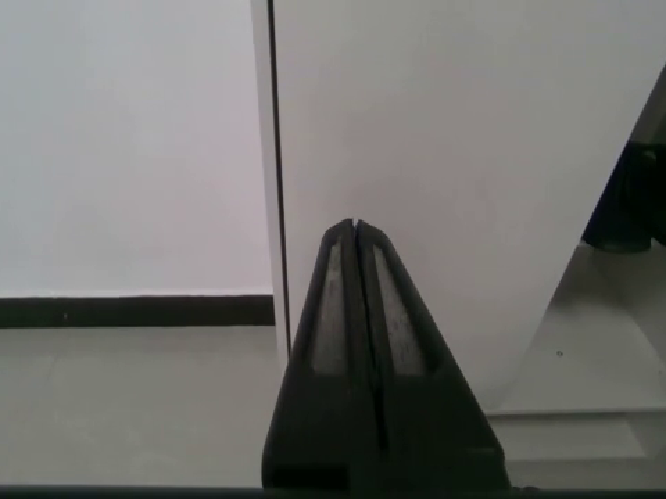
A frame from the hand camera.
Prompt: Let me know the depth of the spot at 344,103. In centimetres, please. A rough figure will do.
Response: 27

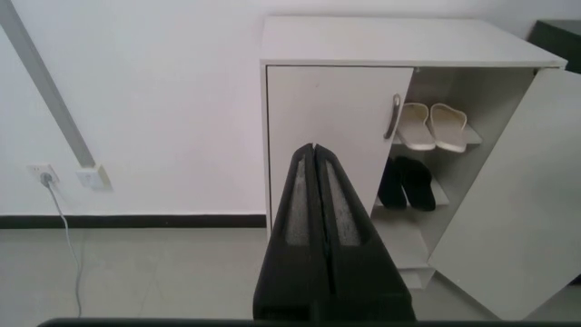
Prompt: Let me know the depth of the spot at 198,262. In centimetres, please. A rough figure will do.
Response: 102

